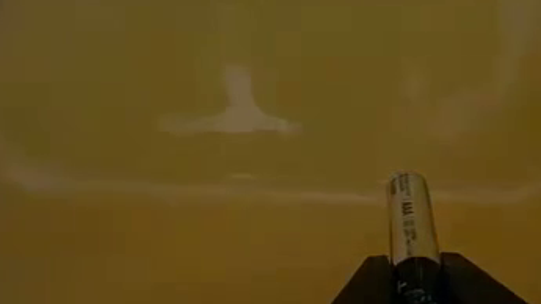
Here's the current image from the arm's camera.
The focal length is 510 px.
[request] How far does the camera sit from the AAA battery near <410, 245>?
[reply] 96 mm
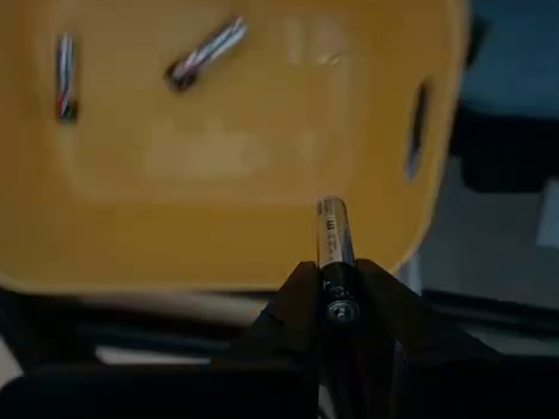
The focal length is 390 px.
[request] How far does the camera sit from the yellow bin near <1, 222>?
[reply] 177 mm
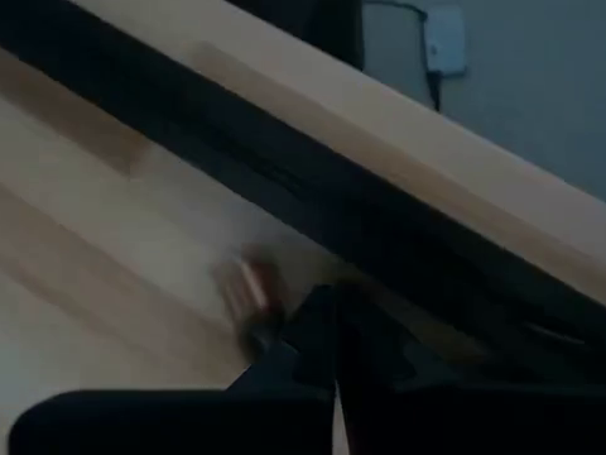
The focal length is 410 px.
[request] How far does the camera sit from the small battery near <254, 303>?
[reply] 115 mm
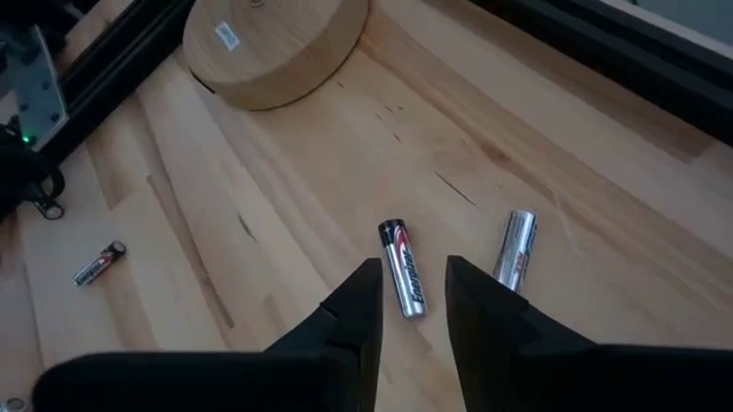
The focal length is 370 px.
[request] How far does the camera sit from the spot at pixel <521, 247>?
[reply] 164 mm
